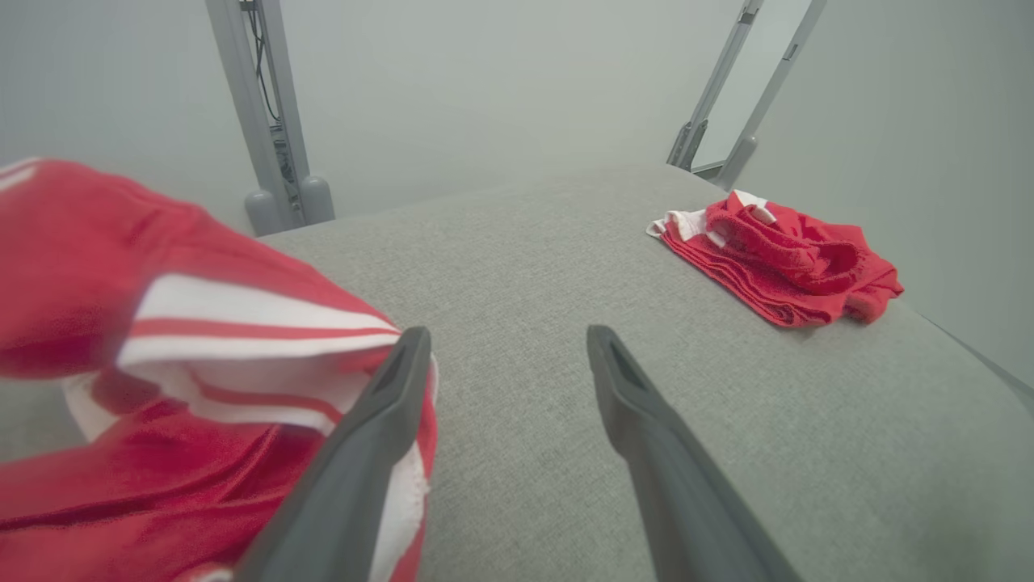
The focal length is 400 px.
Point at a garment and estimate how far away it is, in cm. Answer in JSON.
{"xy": [798, 265], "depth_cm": 29.6}
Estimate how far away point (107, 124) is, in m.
0.386
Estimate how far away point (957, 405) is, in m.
0.275
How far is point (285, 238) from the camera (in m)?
0.296
